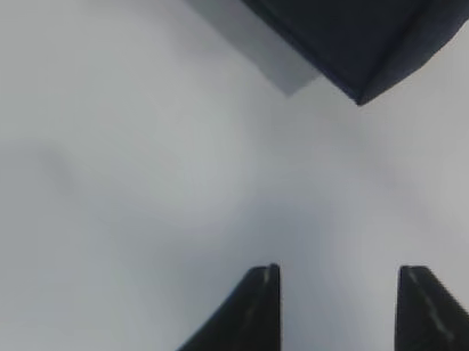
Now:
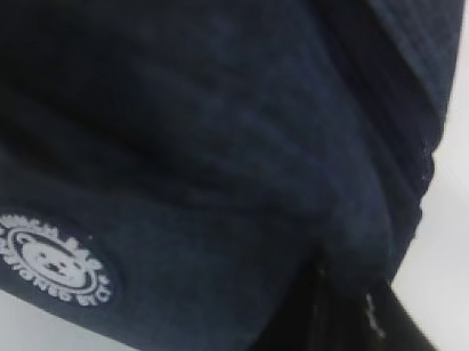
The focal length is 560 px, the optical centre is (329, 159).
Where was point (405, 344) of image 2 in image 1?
on the gripper
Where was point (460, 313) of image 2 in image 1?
out of view
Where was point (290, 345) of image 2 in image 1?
on the gripper
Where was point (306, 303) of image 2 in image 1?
on the gripper
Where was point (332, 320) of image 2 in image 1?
on the gripper
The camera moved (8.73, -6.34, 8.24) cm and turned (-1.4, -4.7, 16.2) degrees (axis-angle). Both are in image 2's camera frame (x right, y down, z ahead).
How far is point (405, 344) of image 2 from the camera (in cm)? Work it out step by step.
In image 1: it moves with the camera, so can't triangulate
Estimated depth ≈ 8.5 cm
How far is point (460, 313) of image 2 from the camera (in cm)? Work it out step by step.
In image 1: out of view, so can't triangulate
Estimated depth ≈ 21.7 cm
